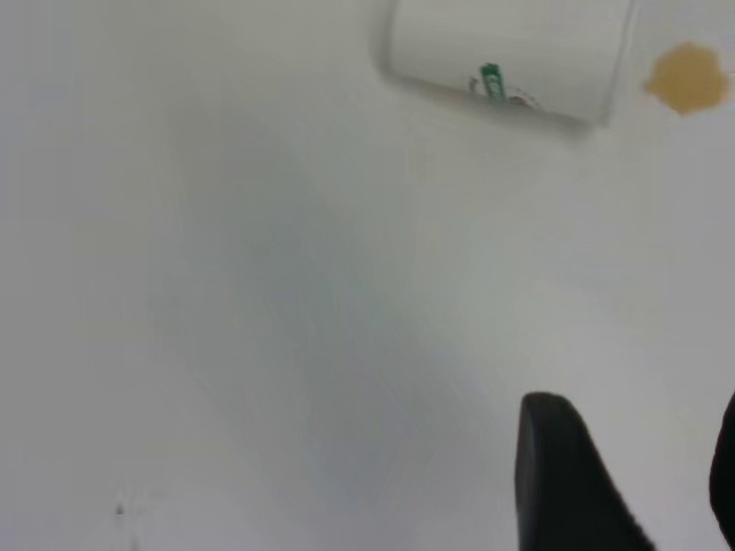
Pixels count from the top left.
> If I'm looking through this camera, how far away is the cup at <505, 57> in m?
Depth: 0.396m.
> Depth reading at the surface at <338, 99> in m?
0.439m, roughly.
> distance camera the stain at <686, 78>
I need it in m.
Looks like 0.422m.
